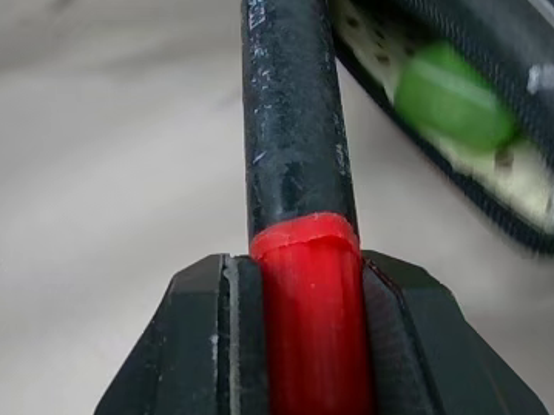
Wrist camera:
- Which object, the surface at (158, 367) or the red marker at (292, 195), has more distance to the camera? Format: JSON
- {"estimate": "red marker at (292, 195)"}
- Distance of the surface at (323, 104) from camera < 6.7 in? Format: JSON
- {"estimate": true}
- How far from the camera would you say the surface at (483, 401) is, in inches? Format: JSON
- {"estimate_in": 2.5}
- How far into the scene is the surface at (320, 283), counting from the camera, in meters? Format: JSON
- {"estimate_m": 0.082}
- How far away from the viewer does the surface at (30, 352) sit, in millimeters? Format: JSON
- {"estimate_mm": 191}
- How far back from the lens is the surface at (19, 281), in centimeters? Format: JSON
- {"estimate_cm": 20.6}
